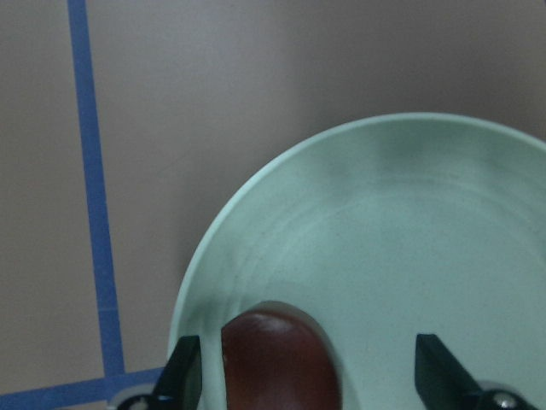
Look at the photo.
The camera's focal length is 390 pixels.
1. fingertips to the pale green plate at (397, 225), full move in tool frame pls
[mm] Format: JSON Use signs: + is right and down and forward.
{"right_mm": 42, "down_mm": -47, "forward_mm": 21}
